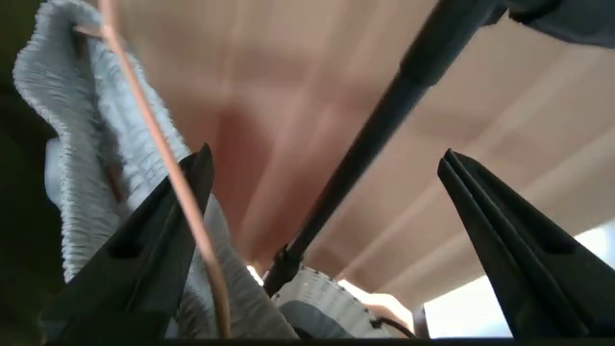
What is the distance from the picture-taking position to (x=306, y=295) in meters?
0.762

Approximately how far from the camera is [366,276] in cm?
108.6

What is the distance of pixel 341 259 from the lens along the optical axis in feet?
3.258

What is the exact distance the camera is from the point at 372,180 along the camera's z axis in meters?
0.671

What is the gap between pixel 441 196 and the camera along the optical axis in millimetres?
701
